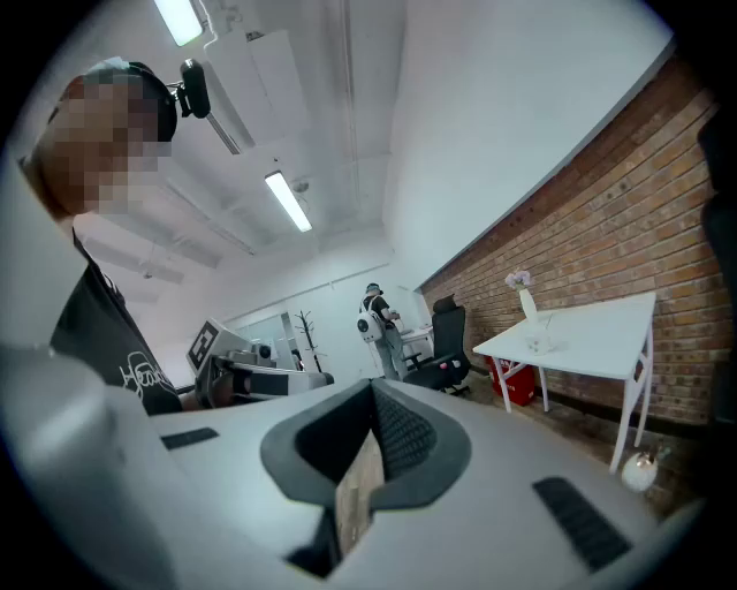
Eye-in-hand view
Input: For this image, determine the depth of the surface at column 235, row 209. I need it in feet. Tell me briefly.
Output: The depth is 7.4 feet.
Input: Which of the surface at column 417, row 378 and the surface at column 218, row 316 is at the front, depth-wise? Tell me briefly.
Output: The surface at column 417, row 378 is in front.
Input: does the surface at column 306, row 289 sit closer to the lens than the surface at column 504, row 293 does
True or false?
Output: false
